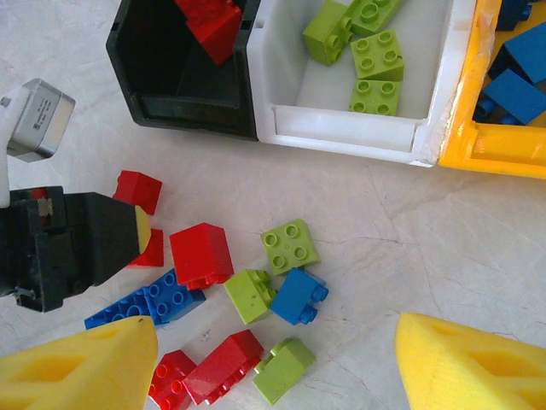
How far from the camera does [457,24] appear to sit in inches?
6.52

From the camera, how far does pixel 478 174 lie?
0.721 feet

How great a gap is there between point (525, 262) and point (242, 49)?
0.217 m

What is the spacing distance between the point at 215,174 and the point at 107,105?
0.522 ft

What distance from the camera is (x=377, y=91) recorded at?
23.2cm

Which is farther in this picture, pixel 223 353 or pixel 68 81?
pixel 68 81

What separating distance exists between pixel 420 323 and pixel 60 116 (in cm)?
22.3

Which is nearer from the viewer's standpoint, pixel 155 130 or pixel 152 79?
pixel 152 79

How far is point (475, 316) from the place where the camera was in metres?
0.204

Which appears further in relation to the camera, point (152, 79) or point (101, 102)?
point (101, 102)

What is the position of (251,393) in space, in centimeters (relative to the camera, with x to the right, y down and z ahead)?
(-1.3, 13.4, 23.9)

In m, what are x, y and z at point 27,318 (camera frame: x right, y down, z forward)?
(-0.237, 0.110, 0.325)

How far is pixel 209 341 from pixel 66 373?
0.654 ft

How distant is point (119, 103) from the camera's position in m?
0.345

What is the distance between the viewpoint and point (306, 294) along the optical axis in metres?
0.210

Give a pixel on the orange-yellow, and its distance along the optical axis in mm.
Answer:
(486, 141), 182 mm

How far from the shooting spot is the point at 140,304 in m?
0.262

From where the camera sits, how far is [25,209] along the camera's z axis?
0.566ft

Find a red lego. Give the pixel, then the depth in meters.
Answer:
(209, 20), 0.279 meters

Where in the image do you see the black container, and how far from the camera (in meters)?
(183, 112), 0.265 meters
